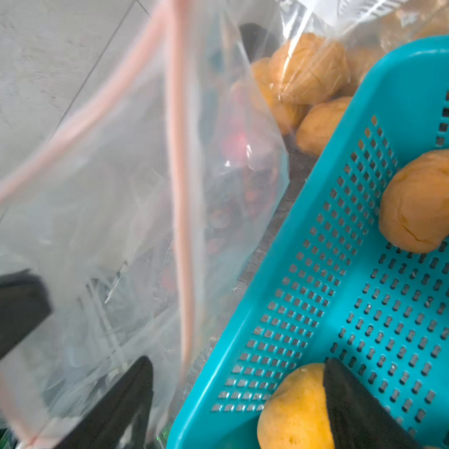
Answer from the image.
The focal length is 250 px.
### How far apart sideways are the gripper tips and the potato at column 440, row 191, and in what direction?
right by 14.4 centimetres

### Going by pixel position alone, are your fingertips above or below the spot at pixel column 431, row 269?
below

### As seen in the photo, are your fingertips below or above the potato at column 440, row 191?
below

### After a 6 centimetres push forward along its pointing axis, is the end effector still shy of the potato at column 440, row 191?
yes

